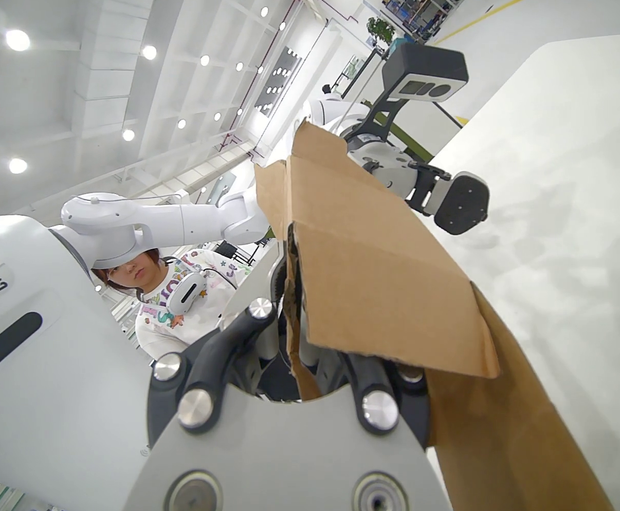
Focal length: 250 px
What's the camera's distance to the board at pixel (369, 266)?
0.078 metres
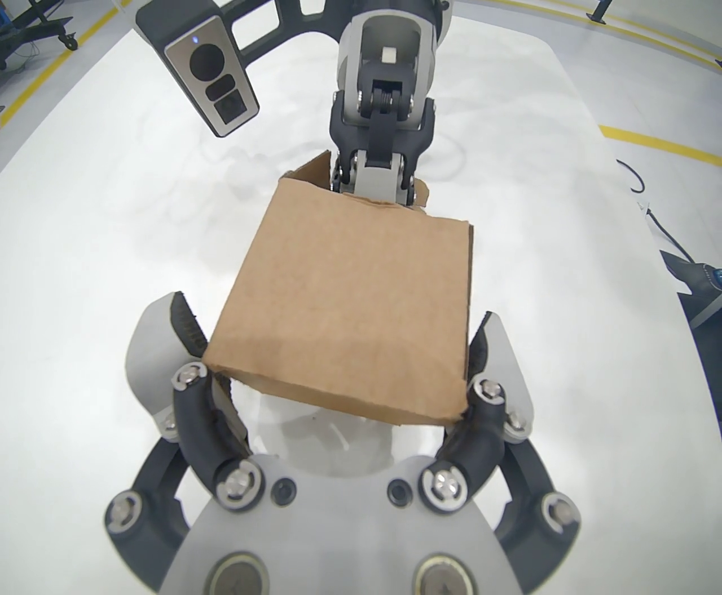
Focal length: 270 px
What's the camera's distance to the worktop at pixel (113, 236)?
0.189 metres
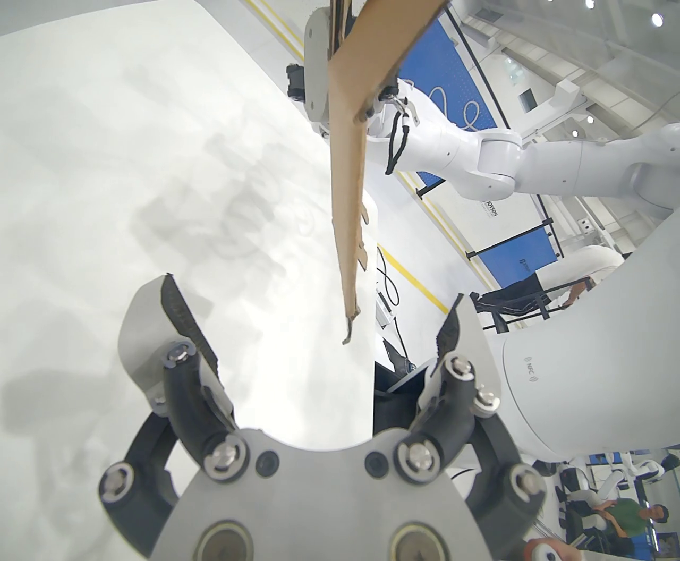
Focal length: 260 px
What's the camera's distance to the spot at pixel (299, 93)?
0.197 metres
